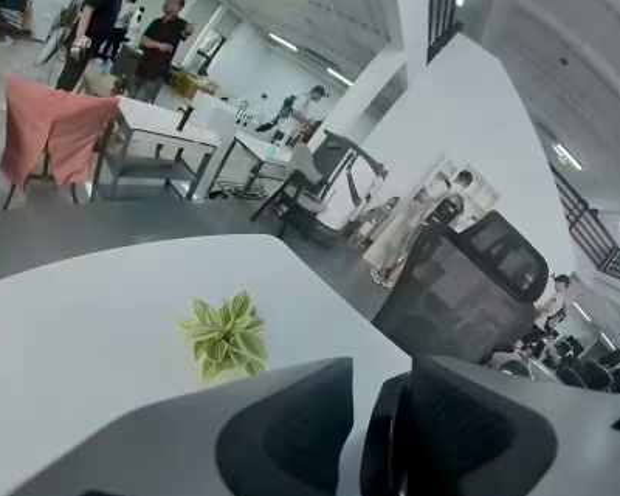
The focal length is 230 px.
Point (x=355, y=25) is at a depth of two hundred seventy-eight centimetres.
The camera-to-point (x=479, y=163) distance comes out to two hundred sixty-three centimetres.
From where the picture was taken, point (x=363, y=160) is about two hundred twenty-one centimetres away.
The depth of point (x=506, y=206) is two hundred fifty-six centimetres.
